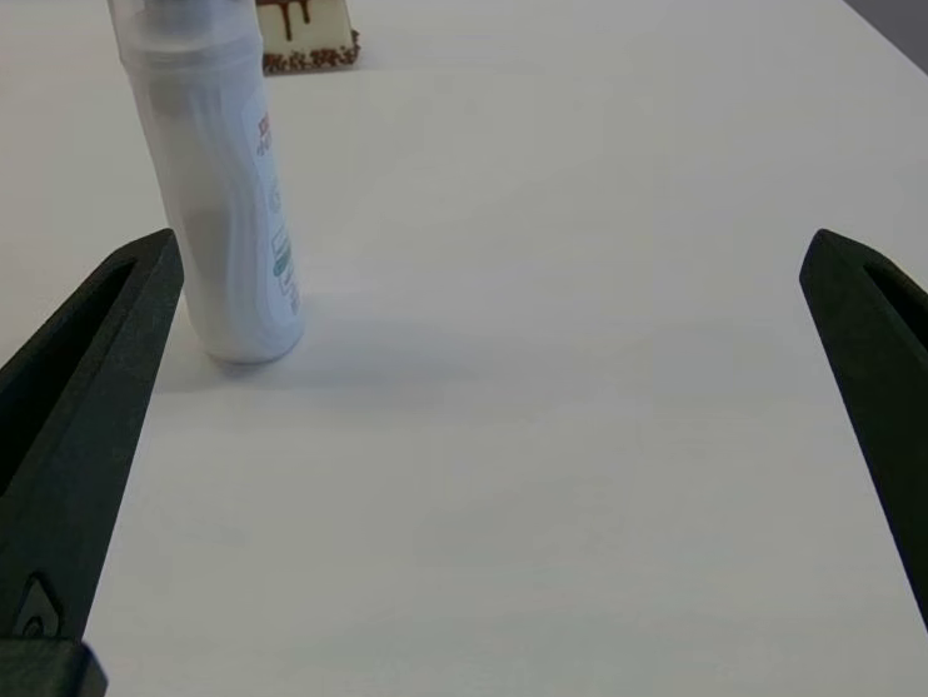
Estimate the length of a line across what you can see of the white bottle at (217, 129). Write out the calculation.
Actual span: about 3.8 cm
Edges: (147, 147), (268, 117)
Apparent span = sqrt((268 - 147)^2 + (147 - 117)^2) = 125 px
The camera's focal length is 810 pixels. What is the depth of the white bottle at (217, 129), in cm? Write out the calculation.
Depth = focal length * actual span / apparent span = 810 * 3.8 / 125 = 24.6 cm
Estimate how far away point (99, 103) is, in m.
0.478
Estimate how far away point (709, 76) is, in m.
0.463
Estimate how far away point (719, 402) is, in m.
0.283
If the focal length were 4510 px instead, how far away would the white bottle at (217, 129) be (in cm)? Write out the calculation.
Depth = focal length * actual span / apparent span = 4510 * 3.8 / 125 = 137.1 cm
